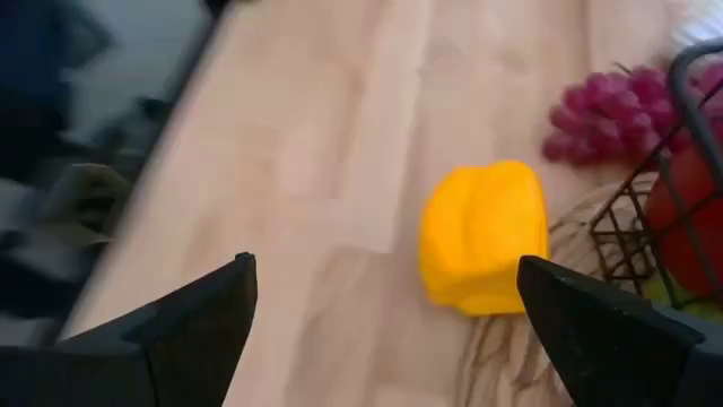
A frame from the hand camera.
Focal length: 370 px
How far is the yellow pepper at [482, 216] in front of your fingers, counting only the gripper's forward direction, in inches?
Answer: 2.9 inches
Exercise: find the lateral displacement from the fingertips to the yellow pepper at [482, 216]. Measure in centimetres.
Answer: right by 5.1 centimetres
